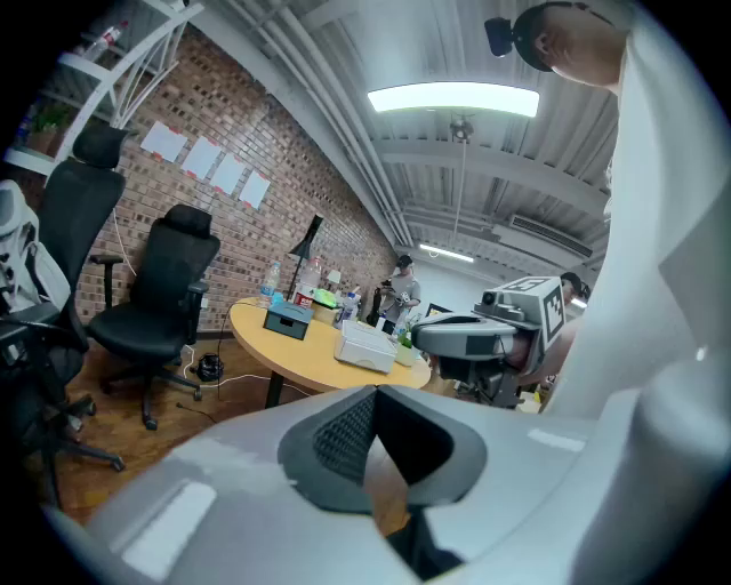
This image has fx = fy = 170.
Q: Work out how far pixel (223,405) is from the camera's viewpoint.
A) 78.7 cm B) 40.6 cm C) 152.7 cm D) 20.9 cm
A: A)
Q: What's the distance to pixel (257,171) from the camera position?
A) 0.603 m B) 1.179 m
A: B)
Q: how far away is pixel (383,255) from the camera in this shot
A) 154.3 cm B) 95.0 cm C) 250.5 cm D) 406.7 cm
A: D)
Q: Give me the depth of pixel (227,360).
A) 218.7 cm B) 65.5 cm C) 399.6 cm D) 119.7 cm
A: D)
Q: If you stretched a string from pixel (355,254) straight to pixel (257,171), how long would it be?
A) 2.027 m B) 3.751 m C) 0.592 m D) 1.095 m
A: A)
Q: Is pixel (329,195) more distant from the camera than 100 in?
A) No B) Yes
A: A)
